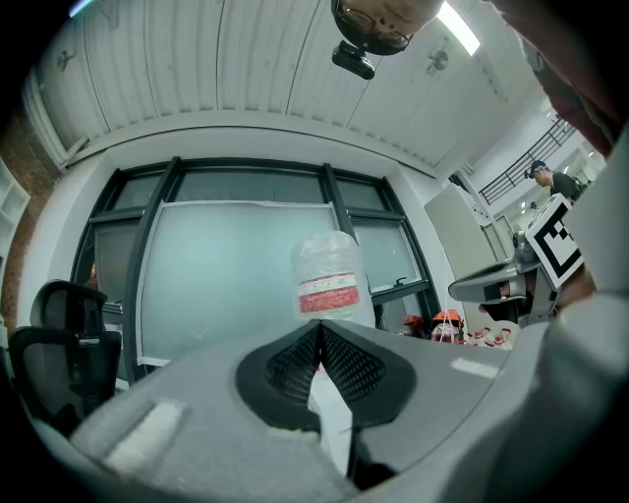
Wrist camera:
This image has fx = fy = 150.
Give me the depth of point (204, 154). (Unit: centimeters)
It's roughly 116.4cm from the lens.

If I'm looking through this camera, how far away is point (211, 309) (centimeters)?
The camera is 79.3cm from point (211, 309).

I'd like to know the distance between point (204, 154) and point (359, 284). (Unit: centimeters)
Close to 182.1cm.

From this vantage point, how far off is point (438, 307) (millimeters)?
1229mm or so.

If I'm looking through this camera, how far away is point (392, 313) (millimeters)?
Close to 1567mm.

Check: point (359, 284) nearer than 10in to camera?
nope

